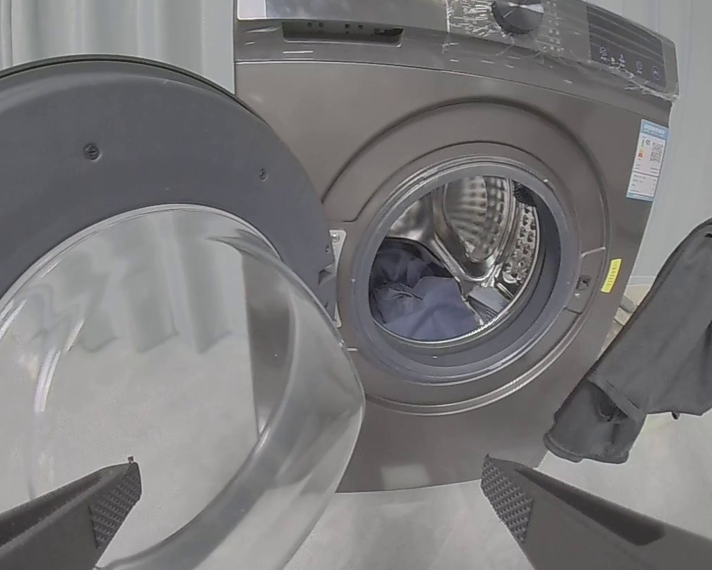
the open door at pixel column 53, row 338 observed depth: 13.8 cm
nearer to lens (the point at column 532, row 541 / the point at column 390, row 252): The point at column 532, row 541
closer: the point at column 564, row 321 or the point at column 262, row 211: The point at column 262, row 211
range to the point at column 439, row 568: 52.9 cm
